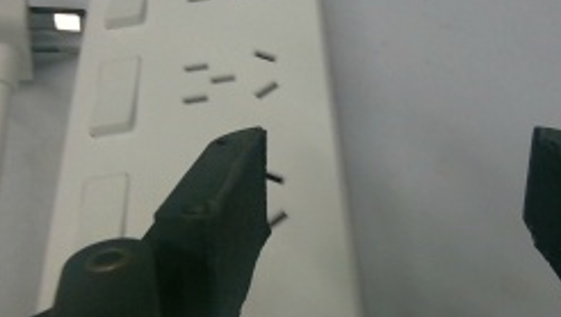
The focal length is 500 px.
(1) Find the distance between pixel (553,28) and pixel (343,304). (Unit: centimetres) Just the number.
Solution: 13.4
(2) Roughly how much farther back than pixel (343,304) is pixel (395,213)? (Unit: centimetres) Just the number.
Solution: 3.2
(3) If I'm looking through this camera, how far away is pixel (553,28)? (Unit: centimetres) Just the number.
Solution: 17.6
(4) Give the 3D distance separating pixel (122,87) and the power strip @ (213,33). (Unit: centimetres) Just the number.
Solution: 3.5
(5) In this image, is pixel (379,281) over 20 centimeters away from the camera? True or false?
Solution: false
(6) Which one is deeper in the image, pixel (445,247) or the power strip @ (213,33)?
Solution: power strip @ (213,33)
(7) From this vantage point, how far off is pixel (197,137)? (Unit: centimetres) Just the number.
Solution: 15.7
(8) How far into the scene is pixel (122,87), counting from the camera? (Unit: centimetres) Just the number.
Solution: 17.0
